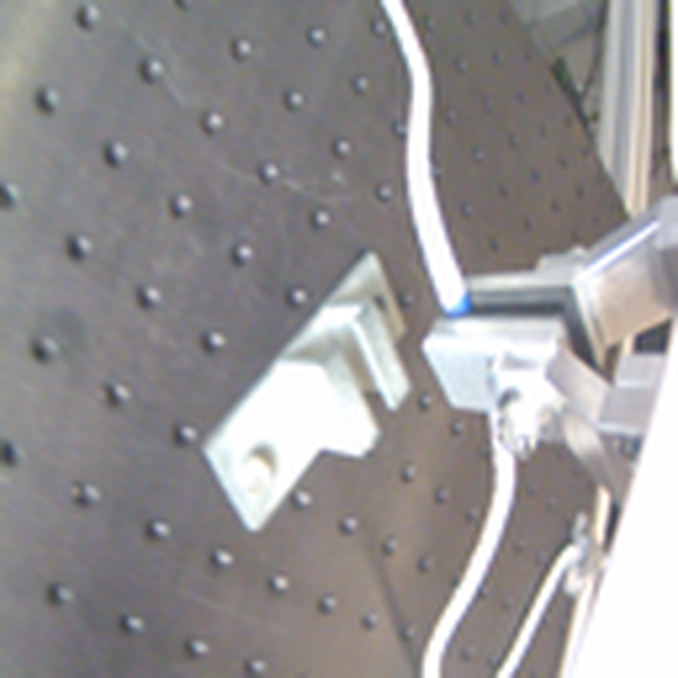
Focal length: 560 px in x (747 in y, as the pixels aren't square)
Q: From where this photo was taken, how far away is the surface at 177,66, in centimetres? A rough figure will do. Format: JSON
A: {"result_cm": 17}
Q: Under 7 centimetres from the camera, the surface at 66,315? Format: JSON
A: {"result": false}
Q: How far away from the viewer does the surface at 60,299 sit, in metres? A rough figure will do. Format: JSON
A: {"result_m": 0.15}
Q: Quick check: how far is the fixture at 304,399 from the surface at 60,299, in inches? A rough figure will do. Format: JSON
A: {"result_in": 3}
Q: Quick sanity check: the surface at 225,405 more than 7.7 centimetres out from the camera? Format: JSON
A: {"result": true}
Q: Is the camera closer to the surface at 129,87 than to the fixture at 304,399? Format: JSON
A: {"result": true}
